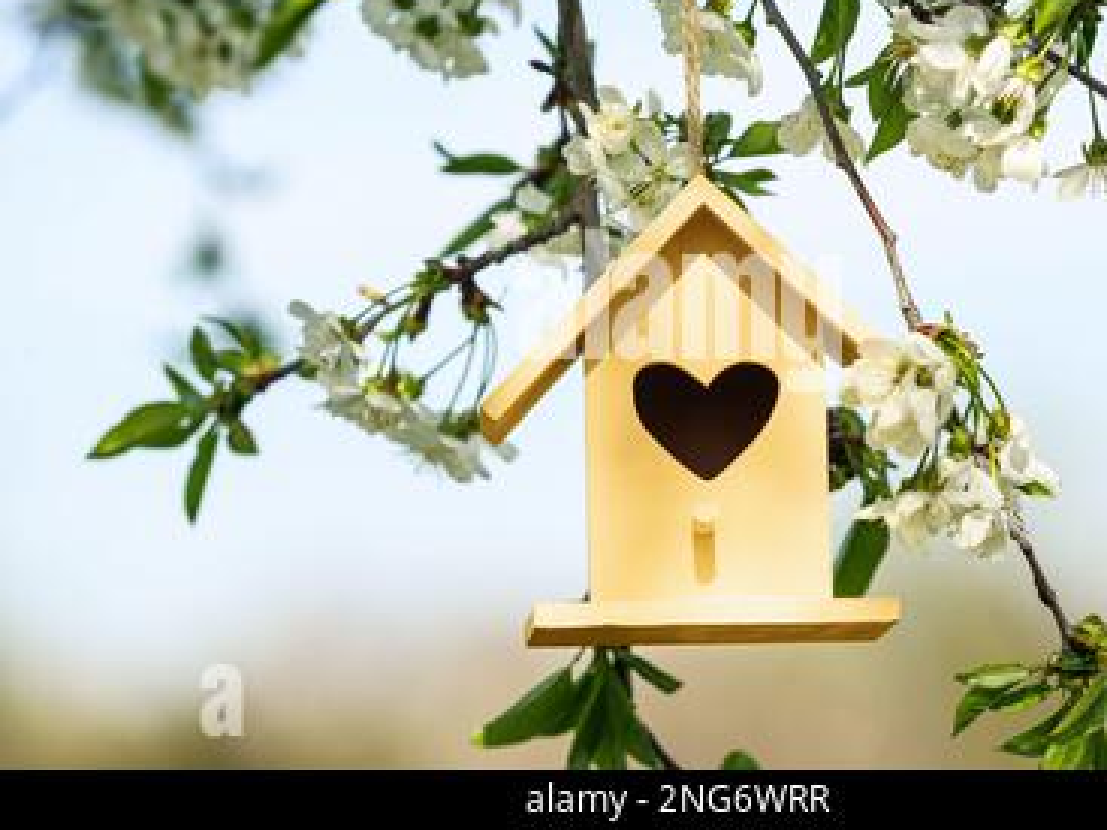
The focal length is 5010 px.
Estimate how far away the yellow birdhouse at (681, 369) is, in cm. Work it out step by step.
Endpoints: (696, 177), (696, 645)
True span: about 11.9 cm
Span in the image = 645 - 177 = 468 px
Distance from the camera = focal length * true span / span in the image = 5010 * 11.9 / 468 = 127.4 cm
